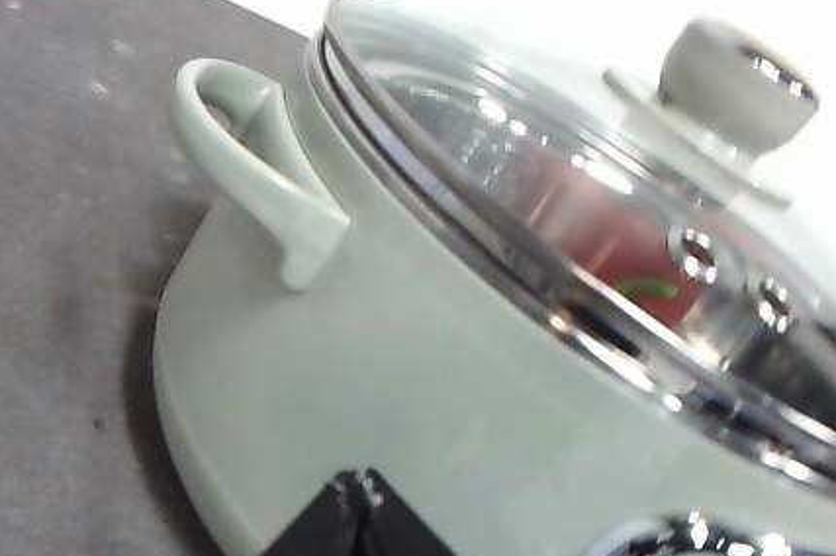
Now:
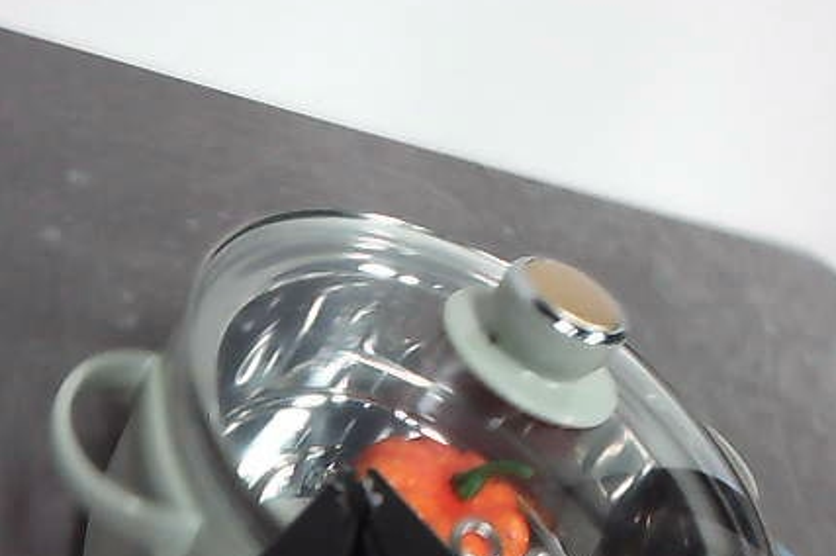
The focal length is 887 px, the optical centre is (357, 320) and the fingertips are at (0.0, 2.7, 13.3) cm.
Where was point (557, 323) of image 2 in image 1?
[758, 63]
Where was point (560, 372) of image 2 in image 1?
[750, 134]
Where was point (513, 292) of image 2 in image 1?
[703, 37]
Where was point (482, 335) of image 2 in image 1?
[653, 96]
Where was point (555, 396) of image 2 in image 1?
[735, 165]
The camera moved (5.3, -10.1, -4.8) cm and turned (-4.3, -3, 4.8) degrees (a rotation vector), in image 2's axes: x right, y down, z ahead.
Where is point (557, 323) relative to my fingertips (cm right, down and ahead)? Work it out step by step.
Match in image 1: (758, 63)
Lens distortion: small
Without the rotation = (758, 63) rotated by (4.3, 3, -4.8) degrees = (800, -55)
Disparity in y = -55 - 323 = -378 px
Pixels from centre = -55 - 320 = -375 px
Depth = (focal length · move down - pixels from centre · move ahead) / disparity = (887 · (-10.1) - (-375) · (-4.8)) / (-378) = (-8958.7 - 1800) / (-378) = -10758.7 / (-378) = 28.5 cm
Right of the camera = (x - centre x) · depth / focal length = (557 - 357) · 28.5 / 887 = 6.4 cm
Down from the camera = (y - centre y) · depth / focal length = (323 - 320) · 28.5 / 887 = 0.1 cm
Offset = (right, down, depth) - fingertips = (6.4, 0.1, 28.5) - (0.0, 2.7, 13.3) = (6.4, -2.6, 15.2) cm
Would closing now pinch that exact spot? no
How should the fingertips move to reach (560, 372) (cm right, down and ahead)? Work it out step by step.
Match in image 1: (750, 134)
Lens distortion: small
Without the rotation = (750, 134) rotated by (4.3, 3, -4.8) degrees = (795, 22)
Disparity in y = 22 - 372 = -350 px
Pixels from centre = 22 - 320 = -298 px
Depth = (focal length · move down - pixels from centre · move ahead) / disparity = (887 · (-10.1) - (-298) · (-4.8)) / (-350) = (-8958.7 - 1430.4) / (-350) = -10389.1 / (-350) = 29.7 cm
Right of the camera = (x - centre x) · depth / focal length = (560 - 357) · 29.7 / 887 = 6.8 cm
Down from the camera = (y - centre y) · depth / focal length = (372 - 320) · 29.7 / 887 = 1.7 cm
Offset = (right, down, depth) - fingertips = (6.8, 1.7, 29.7) - (0.0, 2.7, 13.3) = (6.8, -1.0, 16.4) cm
Would closing now pinch that exact spot? no
